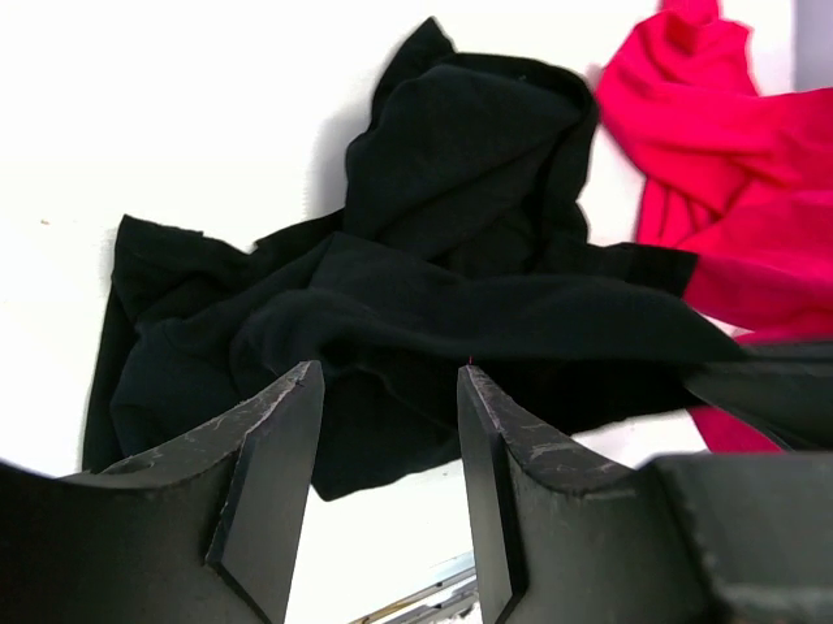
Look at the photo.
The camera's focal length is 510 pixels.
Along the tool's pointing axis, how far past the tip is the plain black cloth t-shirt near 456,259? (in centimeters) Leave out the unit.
16.1

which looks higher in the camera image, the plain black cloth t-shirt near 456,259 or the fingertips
the plain black cloth t-shirt near 456,259

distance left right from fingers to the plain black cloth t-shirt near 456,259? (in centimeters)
3.7 right

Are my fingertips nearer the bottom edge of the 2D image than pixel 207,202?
yes

